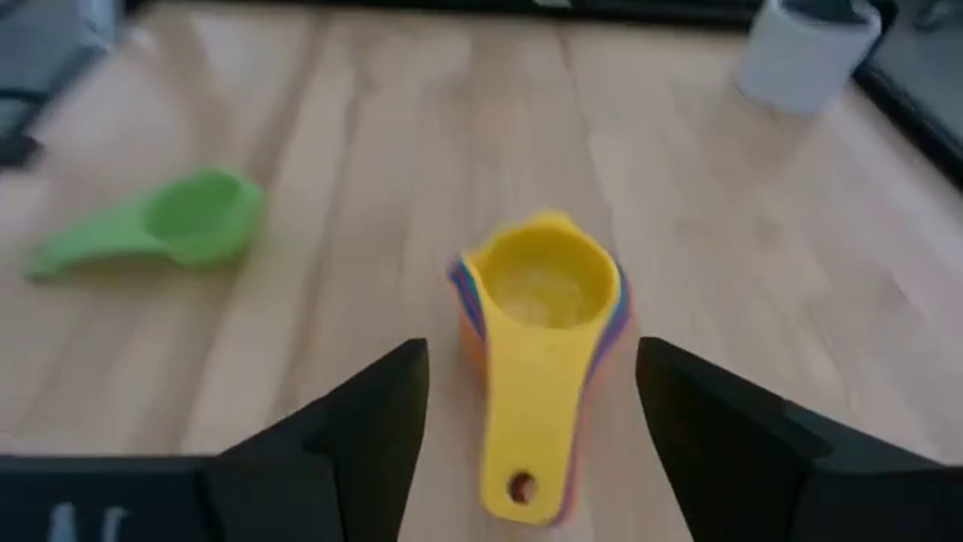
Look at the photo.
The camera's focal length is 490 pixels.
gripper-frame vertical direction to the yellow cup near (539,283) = down
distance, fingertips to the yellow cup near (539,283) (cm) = 14
